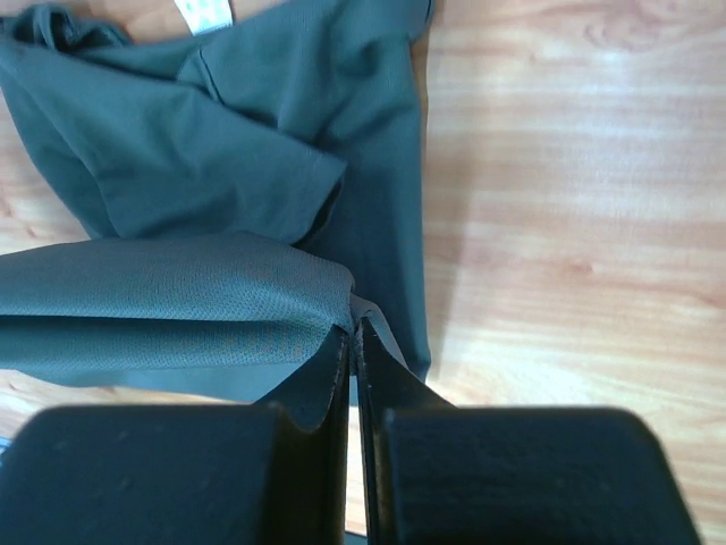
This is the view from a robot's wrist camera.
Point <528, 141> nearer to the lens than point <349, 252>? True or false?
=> True
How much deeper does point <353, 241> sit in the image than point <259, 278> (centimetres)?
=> About 7 centimeters
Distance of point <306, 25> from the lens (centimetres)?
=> About 17 centimeters
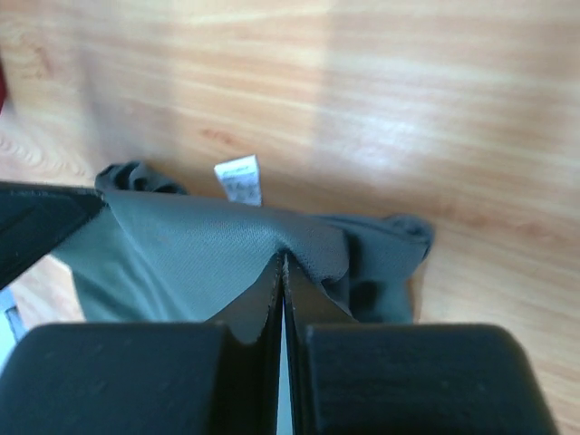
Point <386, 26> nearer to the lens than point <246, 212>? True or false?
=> True
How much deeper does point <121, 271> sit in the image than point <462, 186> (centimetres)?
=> About 10 centimeters
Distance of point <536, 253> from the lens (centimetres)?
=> About 12 centimeters
